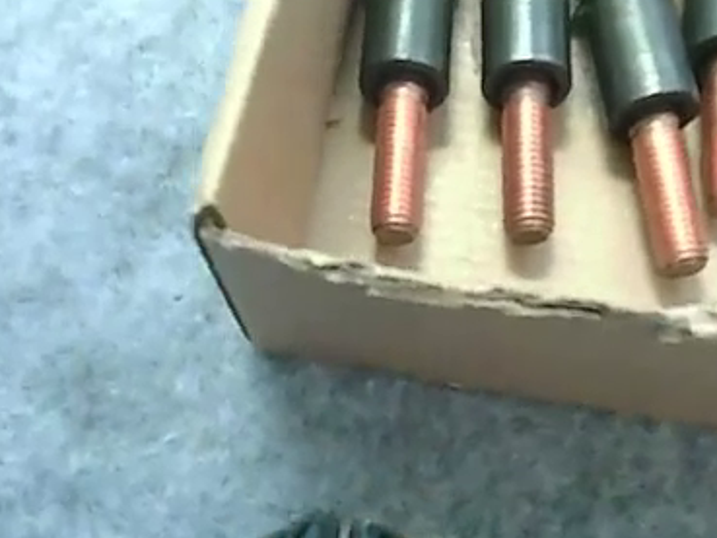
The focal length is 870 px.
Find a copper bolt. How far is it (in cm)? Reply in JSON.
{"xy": [659, 150], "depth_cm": 16.6}
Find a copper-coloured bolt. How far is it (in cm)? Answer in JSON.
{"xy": [401, 160], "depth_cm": 16.4}
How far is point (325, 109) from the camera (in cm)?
17.4
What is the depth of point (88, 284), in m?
0.17
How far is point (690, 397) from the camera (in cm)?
14.2
